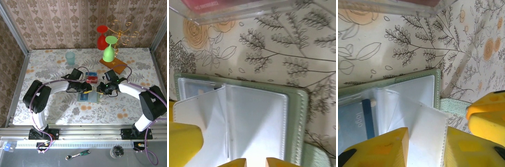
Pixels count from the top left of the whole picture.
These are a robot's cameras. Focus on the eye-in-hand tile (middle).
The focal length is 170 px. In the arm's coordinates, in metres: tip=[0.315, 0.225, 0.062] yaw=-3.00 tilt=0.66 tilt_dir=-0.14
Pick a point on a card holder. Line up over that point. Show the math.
Card holder: at (257, 115)
Going straight down, the gripper lands at: (292, 134)
Error right in the picture ~ -0.031 m
Error up in the picture ~ 0.009 m
Picture right, in the arm's axes = (cos(yaw), sin(yaw)) = (cos(-3.00), sin(-3.00)) = (-0.990, -0.141)
Picture up, in the arm's axes = (-sin(yaw), cos(yaw)) = (0.141, -0.990)
Move = error right * picture right + error up * picture up = -0.031 * (-0.990, -0.141) + 0.009 * (0.141, -0.990) = (0.032, -0.005) m
New position = tip + move = (0.315, 0.225) + (0.032, -0.005) = (0.347, 0.220) m
Length of the move = sqrt(0.032**2 + (-0.005)**2) = 0.032 m
Lined up before the move (within 0.02 m)? 0.032 >= 0.02, so no
